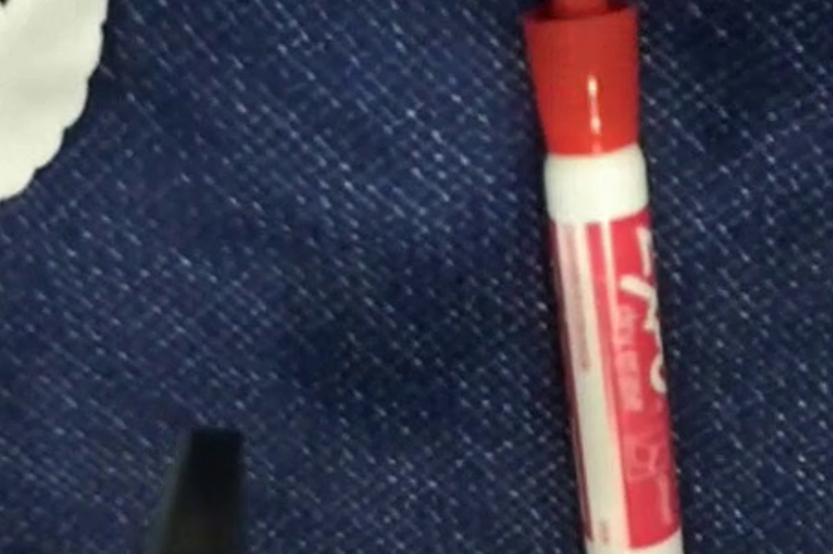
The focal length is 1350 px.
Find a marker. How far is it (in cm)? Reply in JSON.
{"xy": [588, 24], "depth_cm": 21.0}
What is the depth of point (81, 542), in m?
0.267
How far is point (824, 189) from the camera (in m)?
0.235
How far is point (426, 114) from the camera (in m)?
0.232
